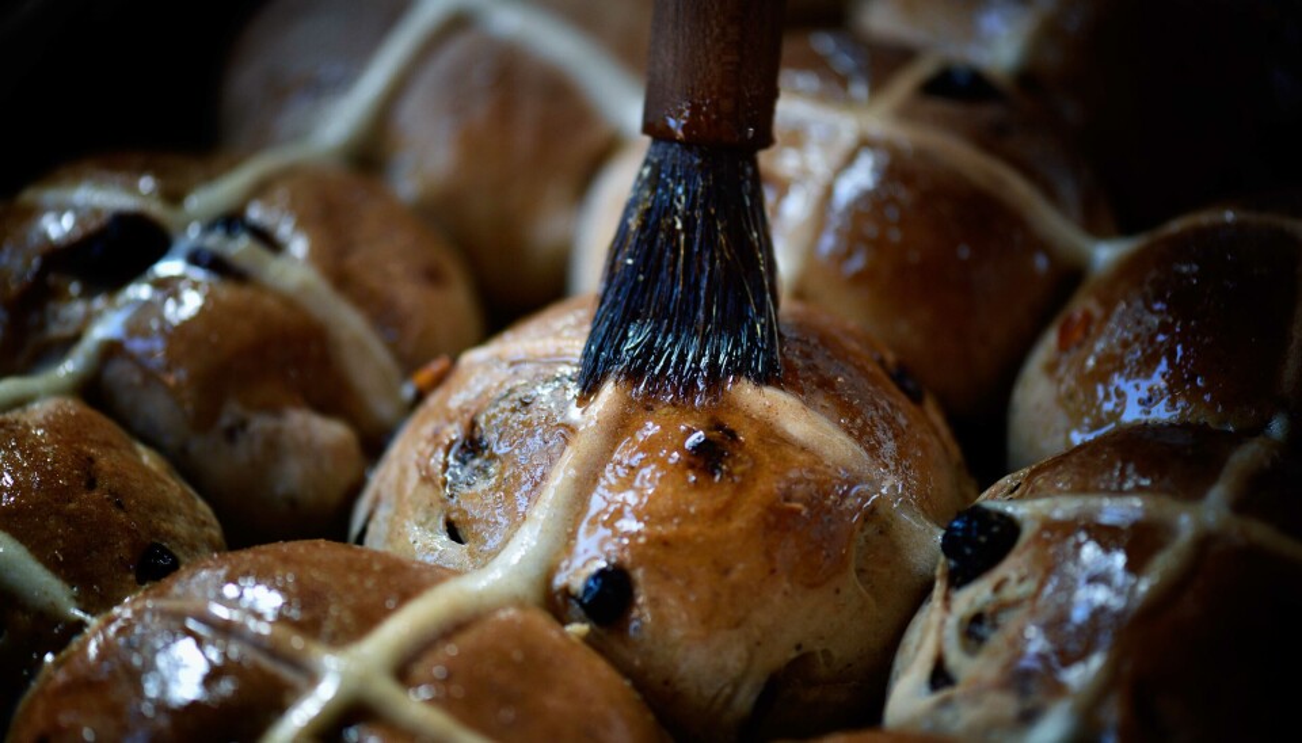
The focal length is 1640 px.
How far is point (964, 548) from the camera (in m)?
0.19
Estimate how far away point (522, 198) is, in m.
0.29
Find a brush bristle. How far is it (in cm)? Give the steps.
Pixel: (688, 281)
Opposite edges: (663, 397), (715, 148)
Apparent size = sqrt((715 - 663)^2 + (397 - 148)^2) = 254 px
Actual size: about 3.3 cm
Depth = focal length * actual size / apparent size = 1640 * 3.3 / 254 = 21.3 cm
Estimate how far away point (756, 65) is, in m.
0.21
